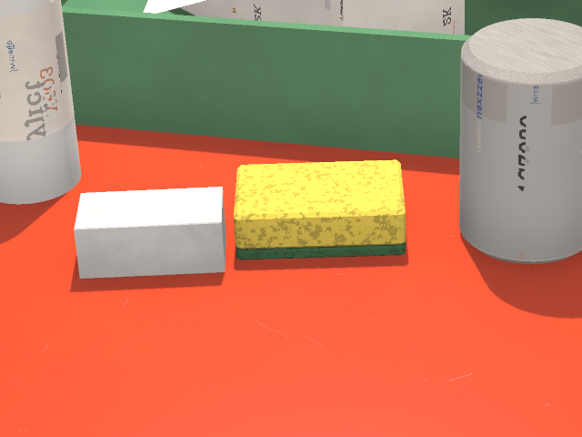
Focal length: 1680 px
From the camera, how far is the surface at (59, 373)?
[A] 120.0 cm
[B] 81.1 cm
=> B
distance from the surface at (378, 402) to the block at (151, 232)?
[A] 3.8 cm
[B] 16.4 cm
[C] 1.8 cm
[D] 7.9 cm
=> B
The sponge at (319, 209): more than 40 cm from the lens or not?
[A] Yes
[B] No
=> A
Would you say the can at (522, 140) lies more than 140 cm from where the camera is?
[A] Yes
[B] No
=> B
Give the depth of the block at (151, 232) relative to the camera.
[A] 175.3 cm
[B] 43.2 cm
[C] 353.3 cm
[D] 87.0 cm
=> D
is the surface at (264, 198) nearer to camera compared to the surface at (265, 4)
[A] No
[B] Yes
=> B
